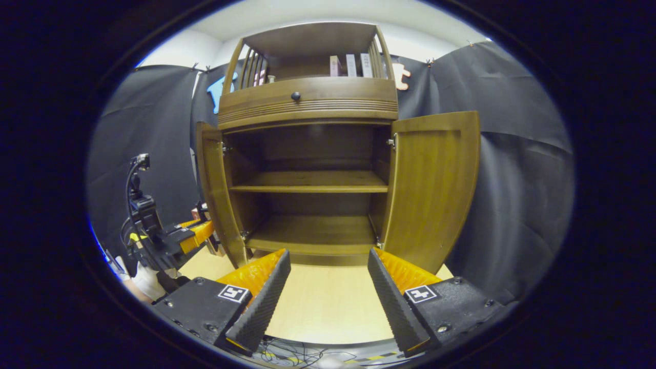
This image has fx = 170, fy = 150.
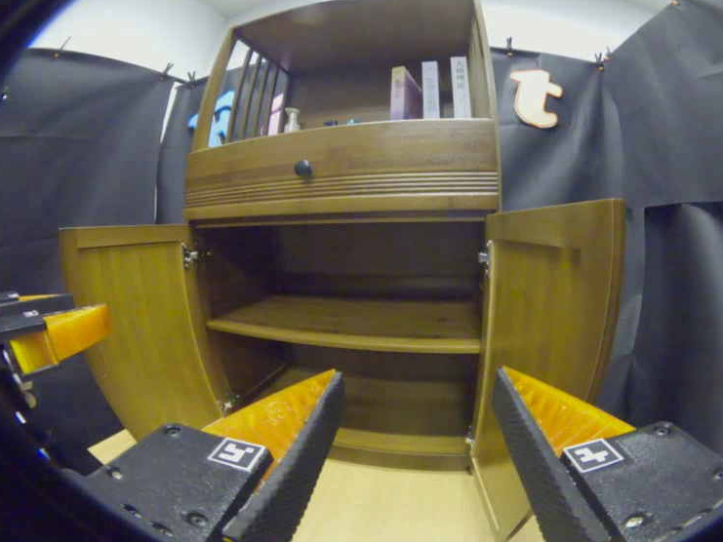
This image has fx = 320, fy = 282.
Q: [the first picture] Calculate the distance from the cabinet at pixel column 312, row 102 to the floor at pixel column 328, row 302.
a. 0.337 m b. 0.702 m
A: b. 0.702 m
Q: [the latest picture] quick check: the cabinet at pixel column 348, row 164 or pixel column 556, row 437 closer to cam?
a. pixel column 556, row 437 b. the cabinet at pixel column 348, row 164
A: a. pixel column 556, row 437
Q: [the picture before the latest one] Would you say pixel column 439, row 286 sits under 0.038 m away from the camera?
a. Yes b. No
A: b. No
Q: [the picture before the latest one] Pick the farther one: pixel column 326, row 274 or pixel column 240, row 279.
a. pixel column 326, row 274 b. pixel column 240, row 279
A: a. pixel column 326, row 274
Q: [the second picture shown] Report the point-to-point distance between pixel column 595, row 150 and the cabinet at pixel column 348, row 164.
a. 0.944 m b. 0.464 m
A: a. 0.944 m
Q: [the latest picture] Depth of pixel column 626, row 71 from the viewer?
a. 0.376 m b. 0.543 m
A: b. 0.543 m
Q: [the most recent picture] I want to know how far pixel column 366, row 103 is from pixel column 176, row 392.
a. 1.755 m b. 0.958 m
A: b. 0.958 m
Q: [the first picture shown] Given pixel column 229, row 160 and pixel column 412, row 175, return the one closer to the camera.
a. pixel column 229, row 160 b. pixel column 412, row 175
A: b. pixel column 412, row 175
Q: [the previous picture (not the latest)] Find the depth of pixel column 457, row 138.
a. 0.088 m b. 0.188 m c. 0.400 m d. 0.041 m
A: b. 0.188 m
